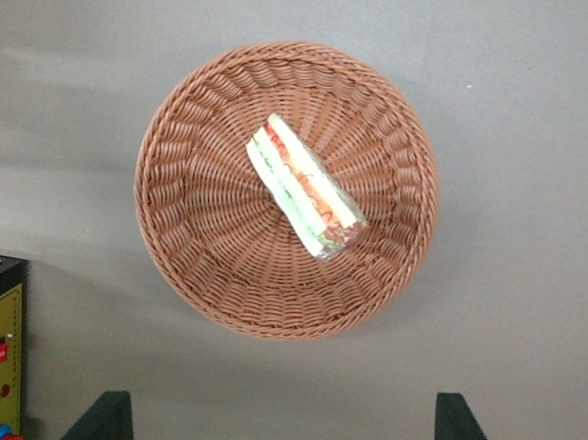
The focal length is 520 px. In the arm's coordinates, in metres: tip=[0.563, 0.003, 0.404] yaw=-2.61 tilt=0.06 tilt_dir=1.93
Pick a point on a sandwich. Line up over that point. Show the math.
Sandwich: pixel (306, 187)
Going straight down, the gripper lands at: (313, 222)
Offset right in the picture ≈ -0.007 m
Offset up in the picture ≈ 0.026 m
Picture right, in the arm's axes = (cos(yaw), sin(yaw)) = (cos(-2.61), sin(-2.61)) = (-0.862, -0.507)
Picture up, in the arm's axes = (-sin(yaw), cos(yaw)) = (0.507, -0.862)
Move = offset right · picture right + offset up · picture up = -0.007 · (-0.862, -0.507) + 0.026 · (0.507, -0.862) = (0.019, -0.019) m
New position = tip + move = (0.563, 0.003) + (0.019, -0.019) = (0.582, -0.016) m
Length of the move = √(0.019² + (-0.019)²) = 0.027 m
Lined up to begin with (within 0.02 m)? 0.027 ≥ 0.02, so no
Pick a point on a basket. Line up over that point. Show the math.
Basket: pixel (210, 242)
Going straight down, the gripper lands at: (313, 222)
Offset right in the picture ≈ -0.115 m
Offset up in the picture ≈ -0.044 m
Picture right, in the arm's axes = (cos(yaw), sin(yaw)) = (cos(-2.61), sin(-2.61)) = (-0.862, -0.507)
Picture up, in the arm's axes = (-sin(yaw), cos(yaw)) = (0.507, -0.862)
Move = offset right · picture right + offset up · picture up = -0.115 · (-0.862, -0.507) + (-0.044) · (0.507, -0.862) = (0.077, 0.096) m
New position = tip + move = (0.563, 0.003) + (0.077, 0.096) = (0.640, 0.099) m
Length of the move = √(0.077² + 0.096²) = 0.123 m
Lined up to begin with (within 0.02 m)? 0.123 ≥ 0.02, so no
